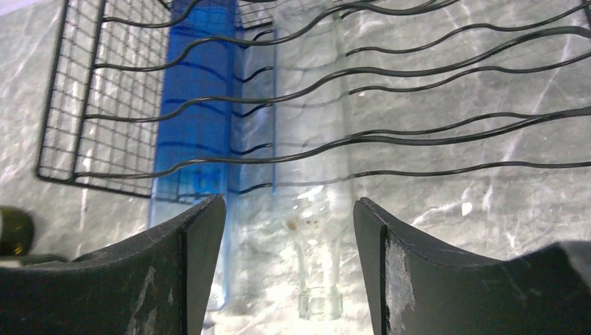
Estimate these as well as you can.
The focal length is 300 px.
Between the surface at (10, 213) and the surface at (339, 271), how far is it? Use cm.
Answer:
38.5 centimetres
Which has more distance from the camera: the surface at (436, 247) or the surface at (162, 160)?
Answer:
The surface at (162, 160)
Find the depth of the surface at (520, 90). Use cm.
Answer:
24.7 centimetres
